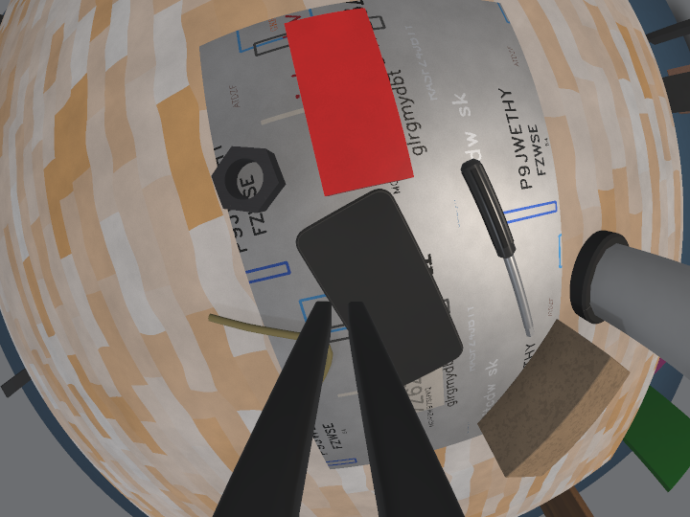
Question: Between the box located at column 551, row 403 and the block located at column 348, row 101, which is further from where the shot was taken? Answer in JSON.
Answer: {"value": "box"}

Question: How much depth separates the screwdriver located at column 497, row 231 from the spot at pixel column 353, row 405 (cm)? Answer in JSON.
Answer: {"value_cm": 4.8}

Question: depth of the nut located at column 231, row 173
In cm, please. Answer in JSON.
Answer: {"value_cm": 15.5}

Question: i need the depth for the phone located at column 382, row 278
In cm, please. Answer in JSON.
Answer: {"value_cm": 17.5}

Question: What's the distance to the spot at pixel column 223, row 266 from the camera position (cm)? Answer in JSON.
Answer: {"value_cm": 18.2}

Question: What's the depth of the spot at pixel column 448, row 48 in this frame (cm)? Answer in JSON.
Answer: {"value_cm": 14.6}

